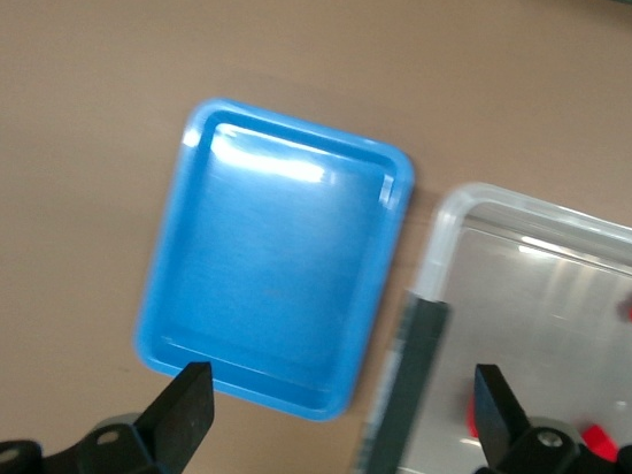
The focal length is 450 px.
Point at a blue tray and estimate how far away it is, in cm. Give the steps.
Position in the image: (284, 213)
Edges: (231, 394), (308, 124)
Apparent span = sqrt((308 - 231)^2 + (394 - 124)^2) = 281 px
Real span ≈ 33.0 cm
Distance from the camera = focal length * real span / apparent span = 450 * 33.0 / 281 = 52.8 cm
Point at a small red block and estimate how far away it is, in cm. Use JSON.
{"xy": [599, 441], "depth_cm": 50.8}
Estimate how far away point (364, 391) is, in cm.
54.7
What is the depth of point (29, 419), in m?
0.568
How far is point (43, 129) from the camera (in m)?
0.546
